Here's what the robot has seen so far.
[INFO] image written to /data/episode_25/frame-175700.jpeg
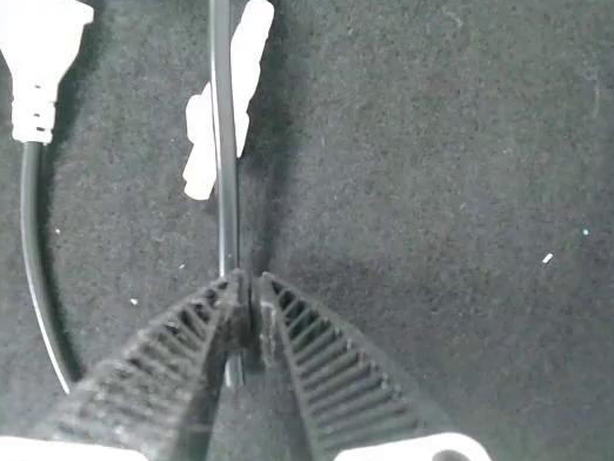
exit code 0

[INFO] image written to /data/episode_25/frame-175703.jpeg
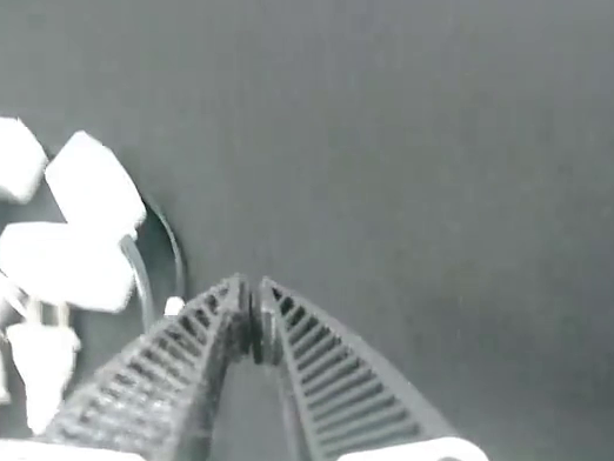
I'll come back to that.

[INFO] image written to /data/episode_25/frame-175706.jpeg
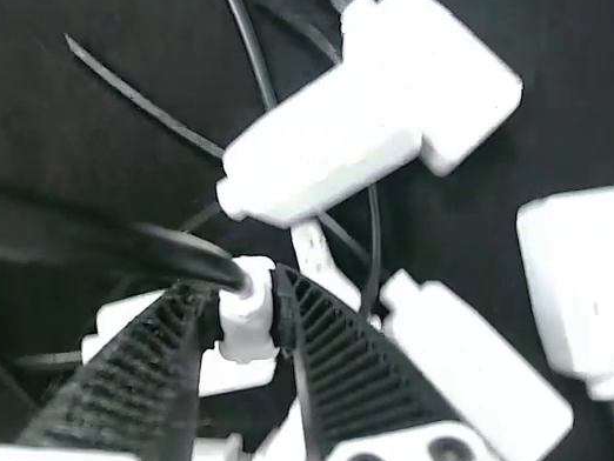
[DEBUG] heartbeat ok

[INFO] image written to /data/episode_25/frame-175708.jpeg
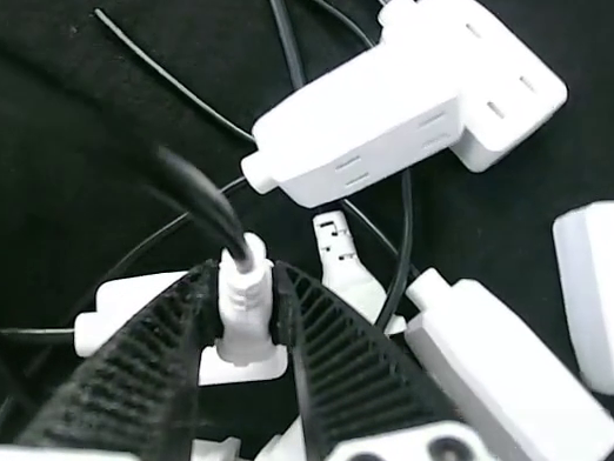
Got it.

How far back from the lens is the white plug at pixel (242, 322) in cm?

Maybe 12.1 centimetres.

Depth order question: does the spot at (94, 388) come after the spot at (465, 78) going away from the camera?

Nope.

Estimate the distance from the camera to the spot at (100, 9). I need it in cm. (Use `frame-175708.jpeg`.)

That's 16.6 centimetres.

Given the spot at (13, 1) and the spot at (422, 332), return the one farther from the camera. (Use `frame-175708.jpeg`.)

It would be the spot at (13, 1).

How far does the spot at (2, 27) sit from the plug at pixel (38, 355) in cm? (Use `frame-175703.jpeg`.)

21.7 centimetres or so.

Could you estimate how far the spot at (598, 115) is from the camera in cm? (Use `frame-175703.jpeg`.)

Its depth is about 25.3 centimetres.

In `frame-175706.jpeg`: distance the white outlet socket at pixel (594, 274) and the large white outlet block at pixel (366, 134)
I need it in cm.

It comes to 7.5 centimetres.

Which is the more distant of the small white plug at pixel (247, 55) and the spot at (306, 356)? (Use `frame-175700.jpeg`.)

That's the small white plug at pixel (247, 55).

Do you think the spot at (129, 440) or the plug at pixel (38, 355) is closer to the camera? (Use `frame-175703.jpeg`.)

It's the spot at (129, 440).

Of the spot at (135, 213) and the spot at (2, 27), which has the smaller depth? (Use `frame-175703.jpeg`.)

The nearer one is the spot at (135, 213).

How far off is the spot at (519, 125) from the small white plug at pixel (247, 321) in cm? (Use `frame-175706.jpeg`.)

Looks like 11.0 centimetres.

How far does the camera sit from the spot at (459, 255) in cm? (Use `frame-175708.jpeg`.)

Somewhere near 15.8 centimetres.

